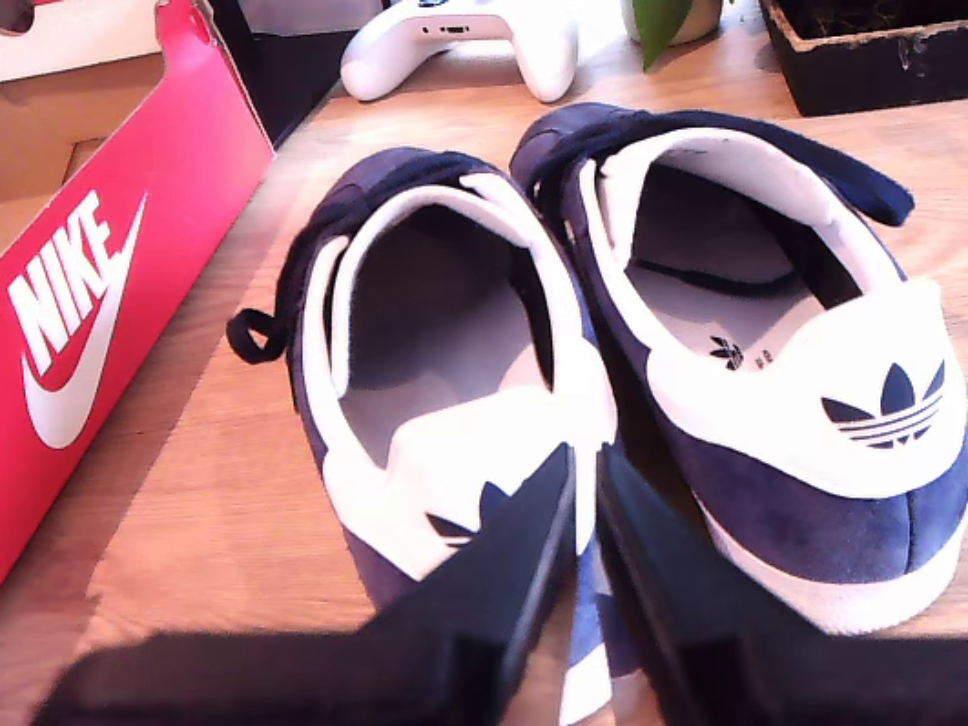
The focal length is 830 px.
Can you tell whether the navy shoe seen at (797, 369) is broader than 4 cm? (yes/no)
yes
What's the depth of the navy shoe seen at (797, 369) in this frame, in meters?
0.184 m
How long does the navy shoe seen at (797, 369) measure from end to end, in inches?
6.0 in
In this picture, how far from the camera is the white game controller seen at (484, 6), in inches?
20.0 in
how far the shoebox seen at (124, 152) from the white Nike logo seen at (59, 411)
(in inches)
4.2 in
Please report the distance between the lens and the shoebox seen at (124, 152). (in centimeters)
33.9 cm
